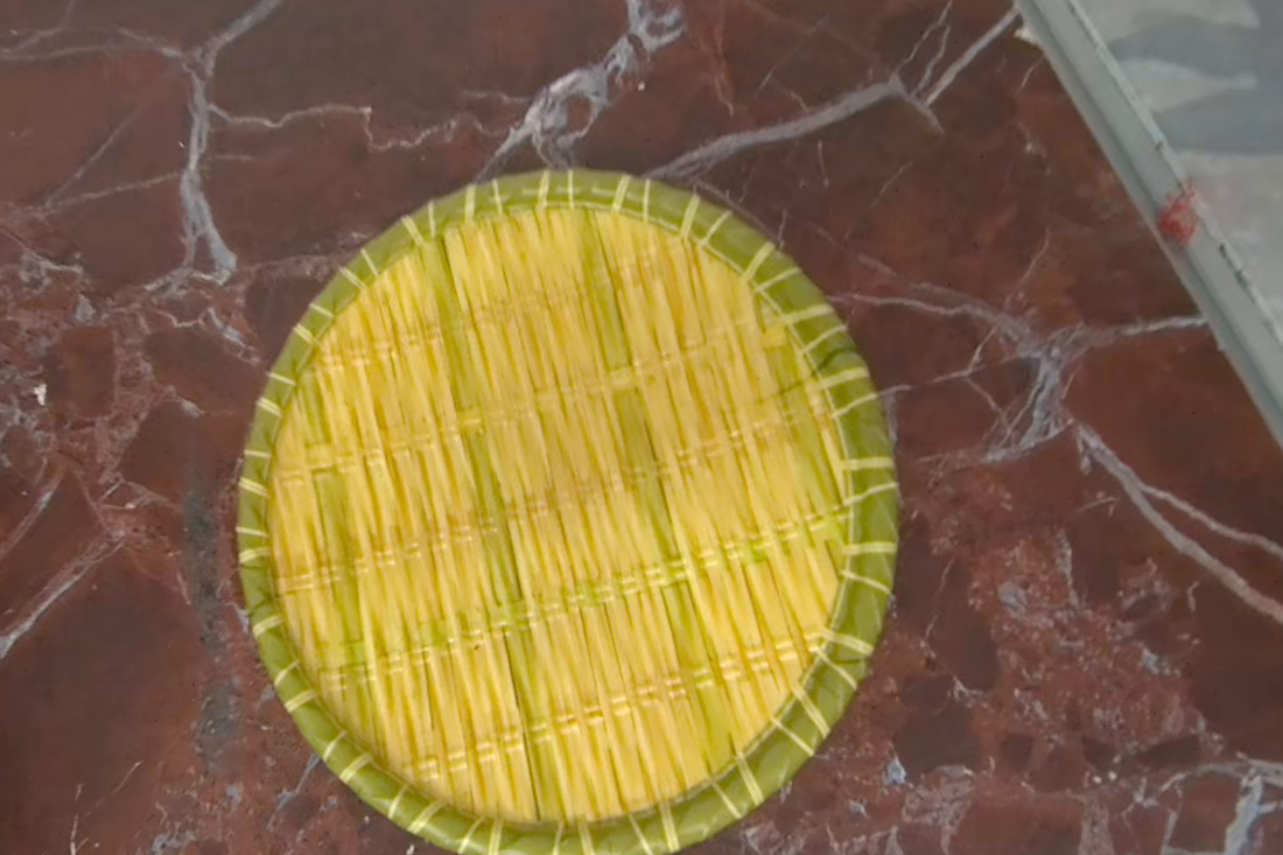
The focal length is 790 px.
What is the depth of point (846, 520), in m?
0.214
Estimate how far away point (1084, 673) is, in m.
0.218
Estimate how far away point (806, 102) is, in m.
0.259
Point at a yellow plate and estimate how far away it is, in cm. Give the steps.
Pixel: (566, 514)
Edges: (237, 520), (898, 520)
Size in pixels = 898 − 237 = 661 px
Actual size ≈ 18.2 cm
Distance = focal length × actual size ÷ size in pixels = 790 × 18.2 ÷ 661 = 21.8 cm
